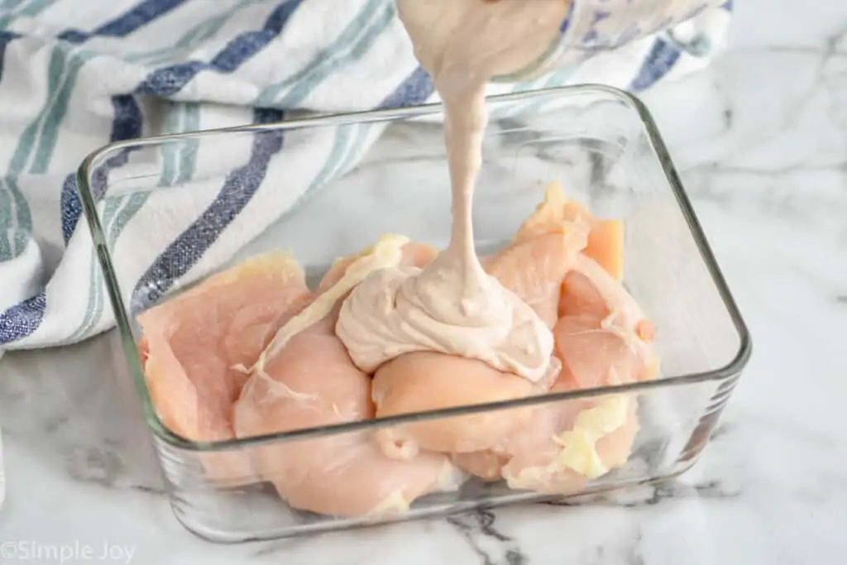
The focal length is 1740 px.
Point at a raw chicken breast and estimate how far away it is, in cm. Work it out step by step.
Pixel: (583, 354)
Opposite edges: (560, 491), (590, 214)
Size in the image = sqrt((590 - 560)^2 + (491 - 214)^2) = 279 px
Physical size ≈ 10.4 cm
Distance from the camera = focal length * physical size / size in the image = 1740 * 10.4 / 279 = 64.9 cm
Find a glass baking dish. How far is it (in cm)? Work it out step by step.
Pixel: (418, 208)
Opposite edges: (103, 269), (718, 274)
Size in the image = sqrt((718 - 103)^2 + (274 - 269)^2) = 615 px
Physical size ≈ 25.2 cm
Distance from the camera = focal length * physical size / size in the image = 1740 * 25.2 / 615 = 71.3 cm
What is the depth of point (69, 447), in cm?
65.6
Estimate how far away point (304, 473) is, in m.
0.612
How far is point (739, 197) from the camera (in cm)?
77.4
